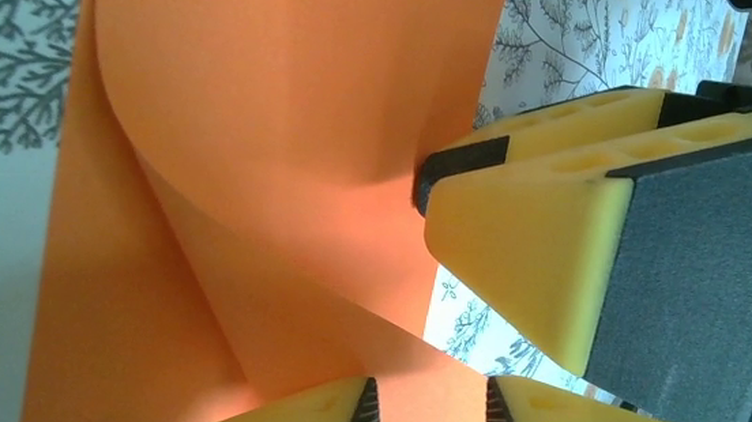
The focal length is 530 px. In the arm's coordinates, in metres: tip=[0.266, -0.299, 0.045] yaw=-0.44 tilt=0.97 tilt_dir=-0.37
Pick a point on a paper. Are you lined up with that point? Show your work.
Paper: at (284, 79)
Going straight down, the gripper lands at: (380, 372)
Error right in the picture ≈ -0.001 m
Error up in the picture ≈ 0.053 m
Picture right, in the arm's axes = (cos(yaw), sin(yaw)) = (cos(-0.44), sin(-0.44)) = (0.905, -0.426)
Picture up, in the arm's axes = (-sin(yaw), cos(yaw)) = (0.426, 0.905)
Move = error right * picture right + error up * picture up = -0.001 * (0.905, -0.426) + 0.053 * (0.426, 0.905) = (0.022, 0.048) m
Target = tip + move = (0.266, -0.299) + (0.022, 0.048) = (0.288, -0.251) m
Length of the move = sqrt(0.022^2 + 0.048^2) = 0.053 m
Lined up (within 0.02 m)? 0.053 >= 0.02, so no
